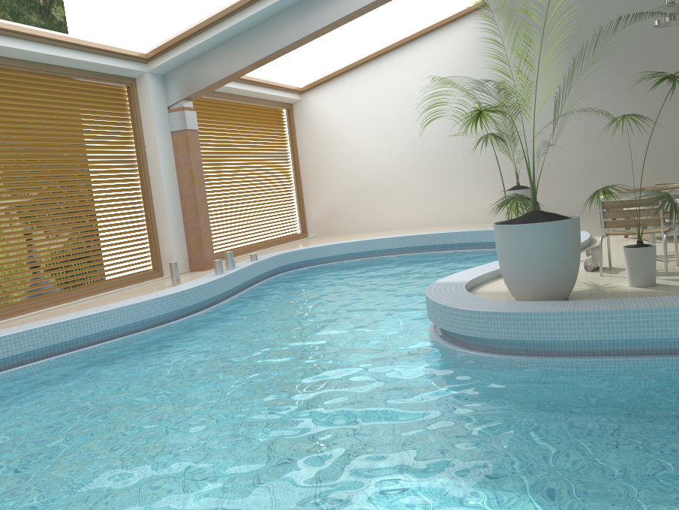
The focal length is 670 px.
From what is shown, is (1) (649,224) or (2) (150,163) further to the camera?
(2) (150,163)

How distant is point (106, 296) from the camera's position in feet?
28.5

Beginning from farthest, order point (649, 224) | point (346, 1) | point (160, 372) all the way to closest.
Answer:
point (346, 1)
point (649, 224)
point (160, 372)

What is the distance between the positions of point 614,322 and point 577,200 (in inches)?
359

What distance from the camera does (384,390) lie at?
14.1 ft

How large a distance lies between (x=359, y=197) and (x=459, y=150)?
2394mm

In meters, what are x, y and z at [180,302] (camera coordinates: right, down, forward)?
(-1.85, 0.55, 7.76)

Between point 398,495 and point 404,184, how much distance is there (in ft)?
38.2

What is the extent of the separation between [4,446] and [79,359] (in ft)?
7.39

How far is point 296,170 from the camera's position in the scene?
48.9ft

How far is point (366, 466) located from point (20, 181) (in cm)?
678

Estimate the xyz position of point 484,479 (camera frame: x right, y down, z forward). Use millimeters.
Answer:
(634, 982, 2904)

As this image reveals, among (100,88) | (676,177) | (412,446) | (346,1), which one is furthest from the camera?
(676,177)

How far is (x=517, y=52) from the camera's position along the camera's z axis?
475 cm

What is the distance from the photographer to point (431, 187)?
45.8ft

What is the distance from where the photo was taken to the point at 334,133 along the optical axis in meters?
14.6

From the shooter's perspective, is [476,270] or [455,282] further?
[476,270]

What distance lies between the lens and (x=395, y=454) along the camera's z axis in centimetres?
327

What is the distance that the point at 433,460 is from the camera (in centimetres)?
316

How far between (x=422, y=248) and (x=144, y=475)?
29.2 feet

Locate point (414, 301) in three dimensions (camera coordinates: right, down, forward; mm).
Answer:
(820, 509, 7264)

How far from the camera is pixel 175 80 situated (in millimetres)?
10151

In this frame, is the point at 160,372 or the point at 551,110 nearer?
the point at 160,372
